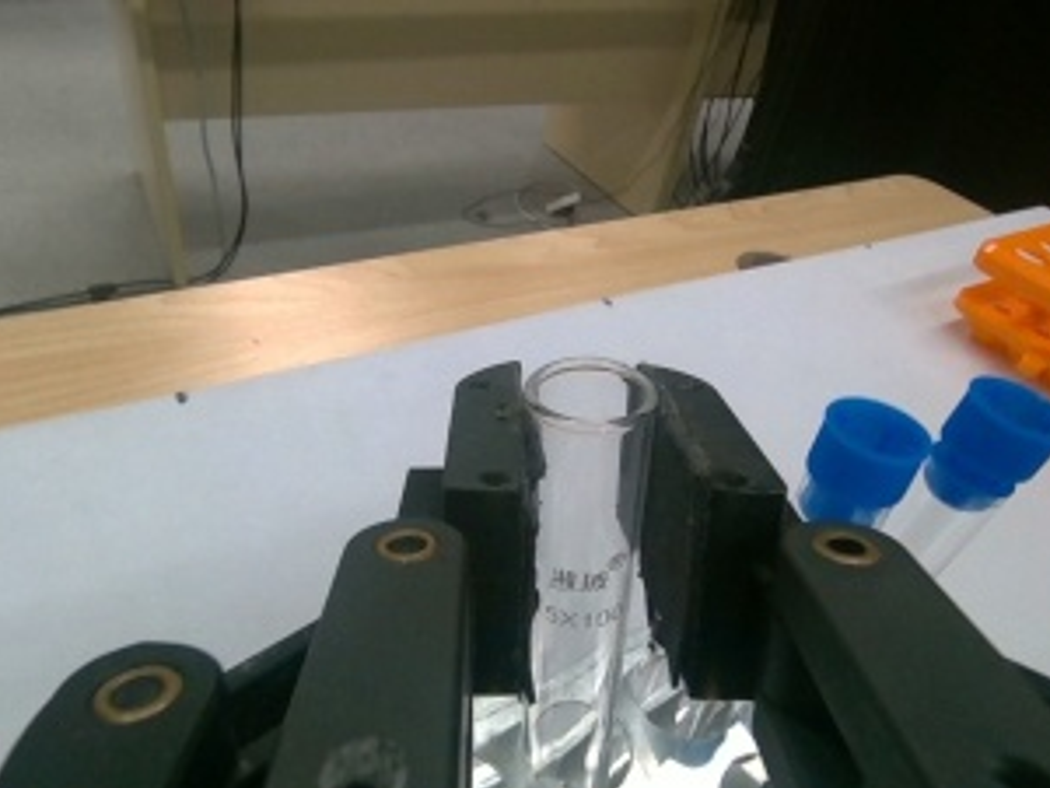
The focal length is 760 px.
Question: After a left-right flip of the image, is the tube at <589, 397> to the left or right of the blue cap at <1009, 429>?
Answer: right

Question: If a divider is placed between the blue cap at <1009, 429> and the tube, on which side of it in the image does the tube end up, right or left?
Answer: left

